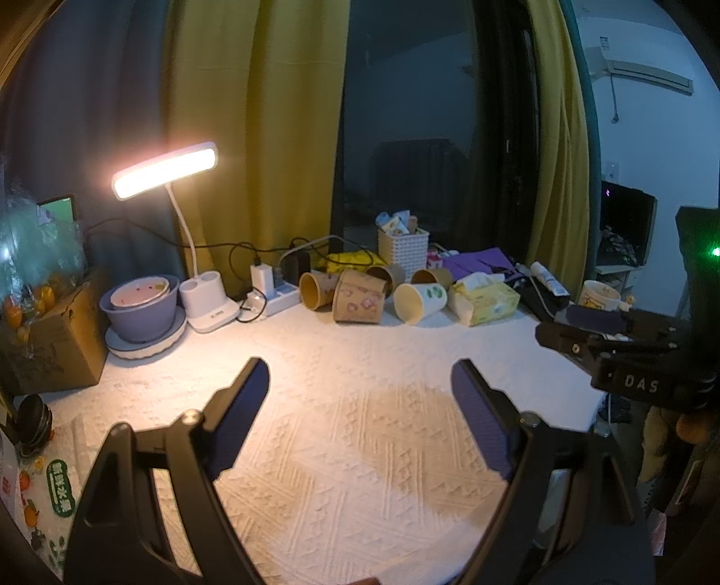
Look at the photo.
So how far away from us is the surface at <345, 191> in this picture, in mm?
I'd estimate 726 millimeters.
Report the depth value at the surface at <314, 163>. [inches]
Close to 19.9 inches.
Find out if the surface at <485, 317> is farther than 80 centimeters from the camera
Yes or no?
No
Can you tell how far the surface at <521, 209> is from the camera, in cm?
Roughly 99.3 centimeters from the viewpoint.
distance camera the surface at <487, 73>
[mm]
843 millimeters, roughly.
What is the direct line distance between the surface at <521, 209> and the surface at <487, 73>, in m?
About 0.661 meters.
